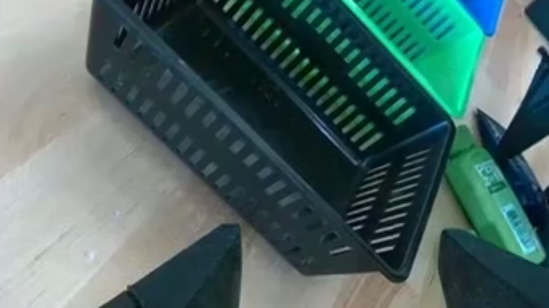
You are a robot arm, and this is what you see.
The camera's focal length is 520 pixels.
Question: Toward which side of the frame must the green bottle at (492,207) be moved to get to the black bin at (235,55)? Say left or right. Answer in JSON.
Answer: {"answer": "left"}

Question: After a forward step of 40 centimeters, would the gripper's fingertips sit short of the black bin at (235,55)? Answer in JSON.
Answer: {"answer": false}

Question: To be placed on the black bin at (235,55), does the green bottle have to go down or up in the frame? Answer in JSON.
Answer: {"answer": "up"}

